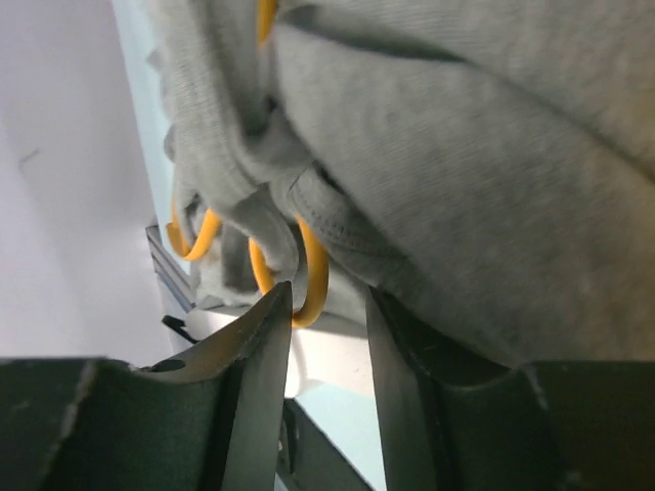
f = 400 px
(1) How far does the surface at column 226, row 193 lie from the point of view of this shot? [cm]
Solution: 12.6
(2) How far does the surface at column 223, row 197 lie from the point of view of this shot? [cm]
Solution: 12.9
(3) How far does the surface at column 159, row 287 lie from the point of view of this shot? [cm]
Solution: 62.8
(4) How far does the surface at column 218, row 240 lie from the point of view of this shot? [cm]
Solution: 24.7
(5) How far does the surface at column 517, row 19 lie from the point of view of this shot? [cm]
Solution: 6.4
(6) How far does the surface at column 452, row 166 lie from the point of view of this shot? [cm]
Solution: 7.6
